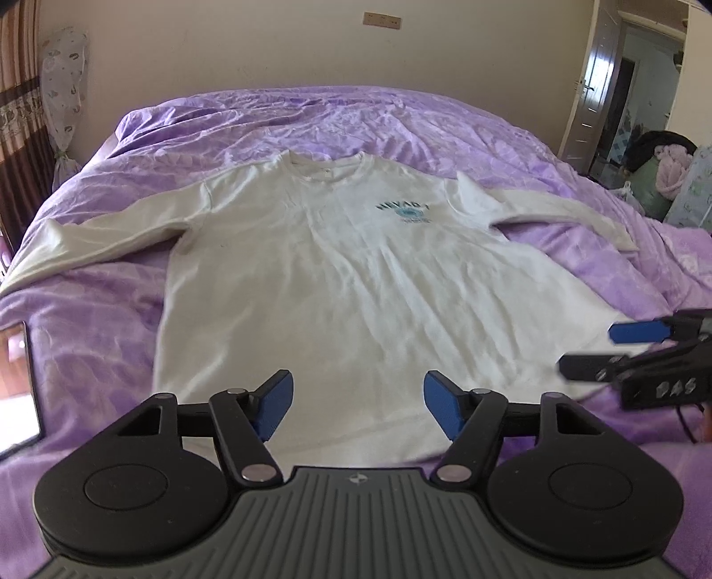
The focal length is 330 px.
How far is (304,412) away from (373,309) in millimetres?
136

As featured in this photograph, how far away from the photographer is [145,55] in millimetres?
1203

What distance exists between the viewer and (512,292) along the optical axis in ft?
1.221

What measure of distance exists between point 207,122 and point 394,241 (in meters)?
0.653

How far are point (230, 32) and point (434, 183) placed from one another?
5.545 ft

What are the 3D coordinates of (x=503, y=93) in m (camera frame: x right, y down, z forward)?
(1.103, -1.540, 1.983)

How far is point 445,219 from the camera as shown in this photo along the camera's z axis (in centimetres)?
52.4

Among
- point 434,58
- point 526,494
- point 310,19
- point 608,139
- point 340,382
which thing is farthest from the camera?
point 608,139

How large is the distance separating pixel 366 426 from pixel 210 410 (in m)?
0.183

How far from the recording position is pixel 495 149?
811mm

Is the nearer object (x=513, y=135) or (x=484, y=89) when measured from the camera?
(x=513, y=135)

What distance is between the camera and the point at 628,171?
3.039 metres

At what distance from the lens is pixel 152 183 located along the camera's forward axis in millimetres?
486

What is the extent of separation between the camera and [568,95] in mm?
2009

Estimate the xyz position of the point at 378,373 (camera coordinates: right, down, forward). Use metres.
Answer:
(0.019, 0.067, 0.289)

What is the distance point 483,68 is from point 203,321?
98.36 inches

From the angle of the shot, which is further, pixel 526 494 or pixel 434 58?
pixel 434 58

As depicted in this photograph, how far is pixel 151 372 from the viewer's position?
219 mm

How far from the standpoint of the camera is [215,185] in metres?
0.512

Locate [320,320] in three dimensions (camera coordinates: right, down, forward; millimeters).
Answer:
(-36, 22, 325)

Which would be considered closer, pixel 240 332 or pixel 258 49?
pixel 240 332

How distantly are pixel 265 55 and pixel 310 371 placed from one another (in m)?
1.973

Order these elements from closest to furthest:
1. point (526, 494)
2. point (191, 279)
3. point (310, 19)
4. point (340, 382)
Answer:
1. point (526, 494)
2. point (340, 382)
3. point (191, 279)
4. point (310, 19)
